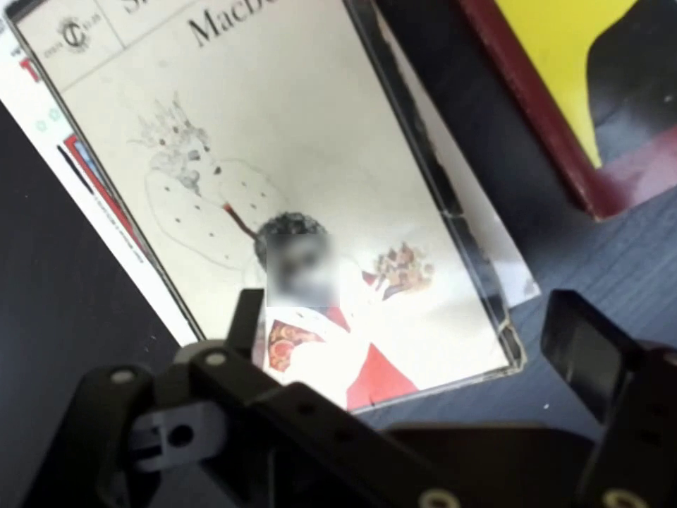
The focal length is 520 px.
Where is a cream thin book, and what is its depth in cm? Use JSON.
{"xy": [302, 119], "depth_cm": 17.6}
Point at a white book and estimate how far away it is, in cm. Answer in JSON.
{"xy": [39, 130], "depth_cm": 20.7}
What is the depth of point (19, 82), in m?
0.203
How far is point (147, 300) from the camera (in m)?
0.225
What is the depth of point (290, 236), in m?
0.190
